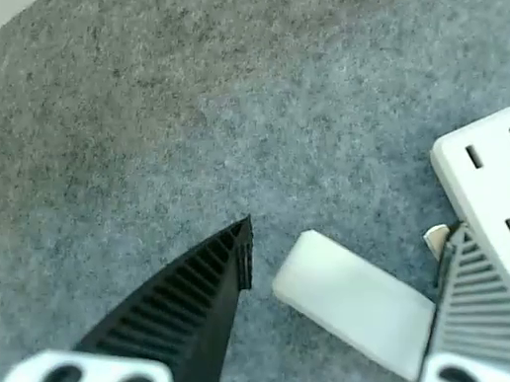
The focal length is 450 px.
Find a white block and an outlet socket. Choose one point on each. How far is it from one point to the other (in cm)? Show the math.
White block: at (354, 297), depth ≈ 11.3 cm
Outlet socket: at (508, 187), depth ≈ 11.6 cm
Offset in the image plane ≈ 4.9 cm
Depth offset = 11.6 - 11.3 = 0.3 cm
Straight-line distance = sqrt(offset in the image plane^2 + depth offset^2) = sqrt(4.9^2 + 0.3^2) = 4.9 cm
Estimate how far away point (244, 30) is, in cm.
17.0
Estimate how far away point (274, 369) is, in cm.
14.2
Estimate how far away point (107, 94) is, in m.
0.183
